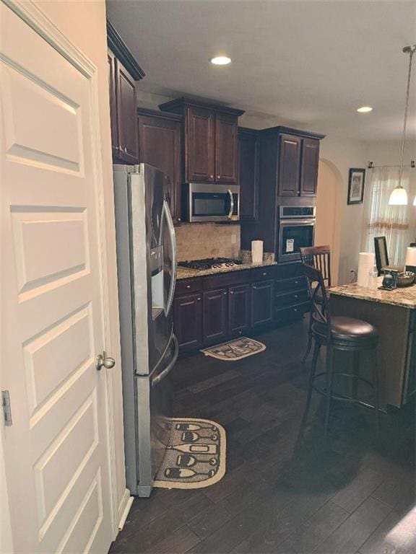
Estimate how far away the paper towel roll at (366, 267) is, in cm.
297.5
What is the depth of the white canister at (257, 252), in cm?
458.6
